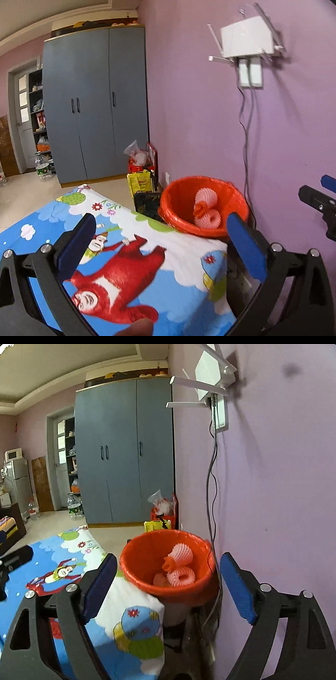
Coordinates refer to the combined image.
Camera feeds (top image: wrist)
1. What's the z-distance of the grey-blue wardrobe at (95, 103) from the camera in m? Return JSON.
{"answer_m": 1.498}
2. 0.72 m: is the orange bin at (178, 202) farther than that from the camera? Return JSON.
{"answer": false}
3. how far away is the cartoon cloth at (123, 271) from pixel (216, 107)
(Unit: m) Return JSON.
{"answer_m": 0.592}
4. Find the distance between pixel (212, 147) and the camera. (Unit: m) Return JSON.
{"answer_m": 0.627}
5. Need depth of the cartoon cloth at (123, 271) from the camera. (Unit: m) Return JSON.
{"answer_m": 0.270}
6. From this vantage point, how far off is pixel (216, 107) in m? Return JSON.
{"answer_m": 0.552}
